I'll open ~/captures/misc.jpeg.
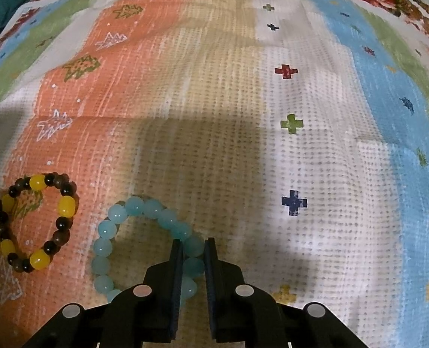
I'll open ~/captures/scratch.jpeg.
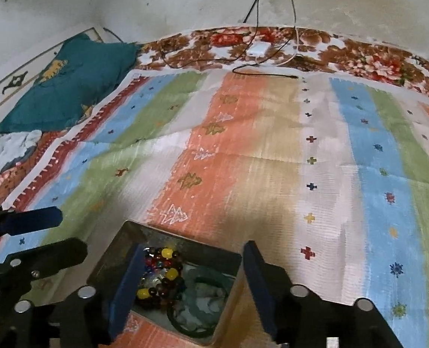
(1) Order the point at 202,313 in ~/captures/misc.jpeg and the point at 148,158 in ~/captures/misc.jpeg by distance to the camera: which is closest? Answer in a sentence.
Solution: Comparing the point at 202,313 in ~/captures/misc.jpeg and the point at 148,158 in ~/captures/misc.jpeg, the smaller distance from the camera belongs to the point at 202,313 in ~/captures/misc.jpeg.
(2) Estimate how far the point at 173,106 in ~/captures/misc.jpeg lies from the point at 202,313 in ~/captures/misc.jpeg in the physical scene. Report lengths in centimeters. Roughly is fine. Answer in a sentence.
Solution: A straight line from the point at 202,313 in ~/captures/misc.jpeg to the point at 173,106 in ~/captures/misc.jpeg would be 14 cm long.
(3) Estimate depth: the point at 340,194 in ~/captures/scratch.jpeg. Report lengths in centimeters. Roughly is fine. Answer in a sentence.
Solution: Seen from the camera, the point at 340,194 in ~/captures/scratch.jpeg lies at a depth of 31 cm.
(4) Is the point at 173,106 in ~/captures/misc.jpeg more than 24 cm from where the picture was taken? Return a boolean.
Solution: false
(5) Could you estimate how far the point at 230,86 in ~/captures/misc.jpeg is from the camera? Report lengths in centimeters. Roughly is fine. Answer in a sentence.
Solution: Looking through the camera, the point at 230,86 in ~/captures/misc.jpeg is about 17 cm away.
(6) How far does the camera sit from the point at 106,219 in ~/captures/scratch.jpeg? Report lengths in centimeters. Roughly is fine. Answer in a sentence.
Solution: Along the camera's viewing axis, the point at 106,219 in ~/captures/scratch.jpeg is 33 cm out.
